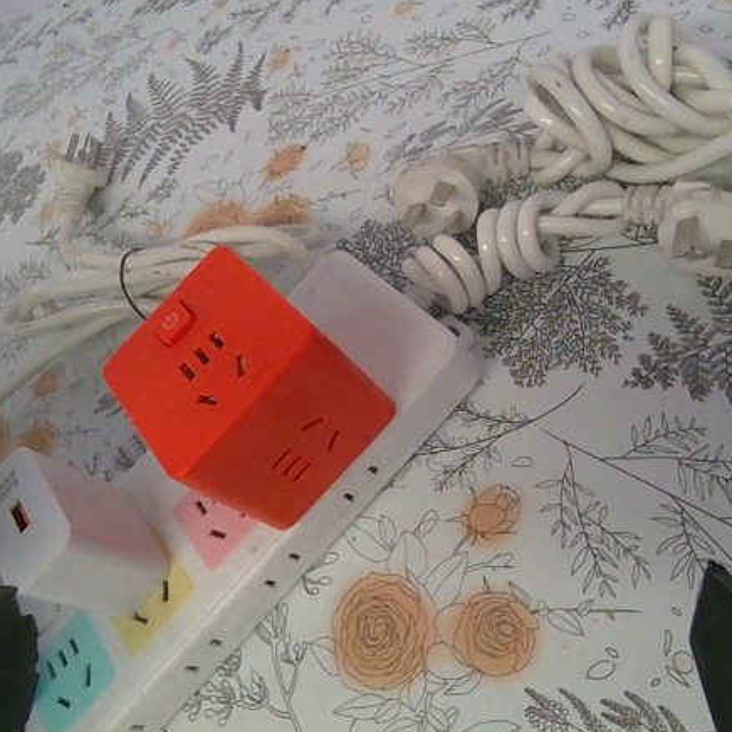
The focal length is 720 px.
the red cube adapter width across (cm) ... 5.8
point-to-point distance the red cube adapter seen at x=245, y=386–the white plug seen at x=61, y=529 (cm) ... 8.0
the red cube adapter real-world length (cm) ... 8.1
